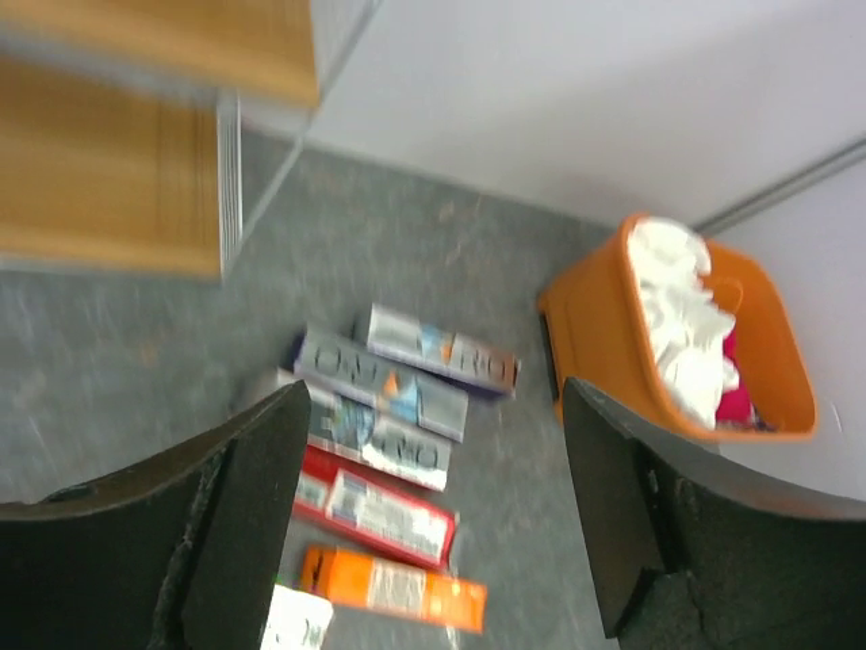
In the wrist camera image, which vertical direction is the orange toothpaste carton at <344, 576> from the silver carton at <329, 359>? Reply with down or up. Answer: down
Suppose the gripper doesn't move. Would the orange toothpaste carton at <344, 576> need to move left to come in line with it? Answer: no
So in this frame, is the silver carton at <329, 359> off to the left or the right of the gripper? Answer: left
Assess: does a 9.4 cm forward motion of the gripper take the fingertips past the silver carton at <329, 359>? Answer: no
